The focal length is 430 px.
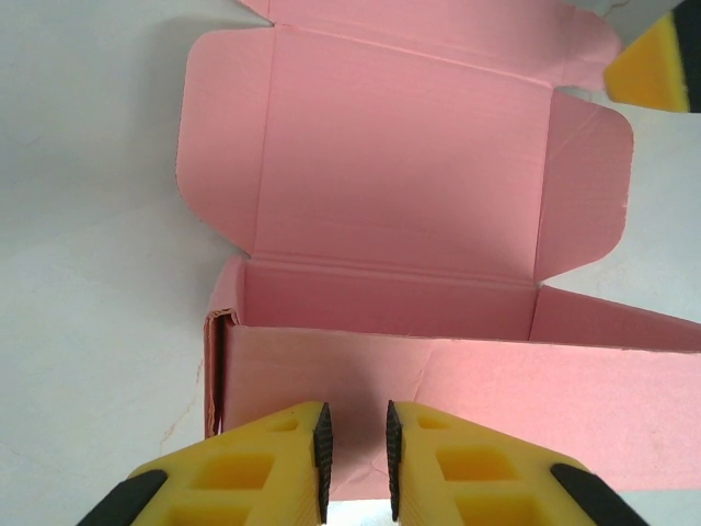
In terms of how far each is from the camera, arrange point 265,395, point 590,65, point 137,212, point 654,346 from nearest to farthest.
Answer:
point 265,395
point 654,346
point 137,212
point 590,65

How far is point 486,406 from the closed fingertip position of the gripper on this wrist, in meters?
0.032

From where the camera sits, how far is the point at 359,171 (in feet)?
0.638

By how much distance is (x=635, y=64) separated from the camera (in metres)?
0.166

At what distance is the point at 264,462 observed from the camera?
6.9 centimetres

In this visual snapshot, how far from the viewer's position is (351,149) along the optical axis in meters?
0.193

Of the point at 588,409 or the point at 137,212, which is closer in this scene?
the point at 588,409

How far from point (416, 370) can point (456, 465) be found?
28 mm

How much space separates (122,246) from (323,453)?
133mm

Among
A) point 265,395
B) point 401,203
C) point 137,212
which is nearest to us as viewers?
point 265,395

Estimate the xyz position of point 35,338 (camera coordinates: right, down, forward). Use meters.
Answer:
(-0.124, 0.030, 0.168)

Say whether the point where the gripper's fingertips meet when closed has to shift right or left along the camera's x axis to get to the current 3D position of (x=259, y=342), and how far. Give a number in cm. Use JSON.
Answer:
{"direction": "left", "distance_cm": 2.1}

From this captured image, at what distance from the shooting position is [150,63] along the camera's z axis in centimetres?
17.4

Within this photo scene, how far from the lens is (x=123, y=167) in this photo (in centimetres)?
17.3

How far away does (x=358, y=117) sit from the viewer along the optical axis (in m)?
0.193

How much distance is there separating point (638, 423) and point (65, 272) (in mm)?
201

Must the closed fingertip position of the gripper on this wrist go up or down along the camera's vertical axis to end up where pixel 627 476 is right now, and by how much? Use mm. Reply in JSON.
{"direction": "down", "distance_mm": 22}

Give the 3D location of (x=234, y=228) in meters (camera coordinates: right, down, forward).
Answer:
(-0.049, -0.014, 0.183)

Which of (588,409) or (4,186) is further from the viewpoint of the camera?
(4,186)

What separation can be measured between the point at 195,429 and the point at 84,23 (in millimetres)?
170

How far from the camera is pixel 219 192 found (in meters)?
0.181

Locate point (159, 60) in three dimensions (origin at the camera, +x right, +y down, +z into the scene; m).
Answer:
(-0.078, -0.082, 0.174)

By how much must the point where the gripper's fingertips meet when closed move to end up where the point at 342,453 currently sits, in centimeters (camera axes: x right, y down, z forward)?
(-0.4, 0.7, 0.1)

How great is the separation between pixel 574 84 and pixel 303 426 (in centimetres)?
22.3

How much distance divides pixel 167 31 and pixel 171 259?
3.68 inches

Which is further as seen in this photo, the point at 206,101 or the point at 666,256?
the point at 666,256

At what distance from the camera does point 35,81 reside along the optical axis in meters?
0.165
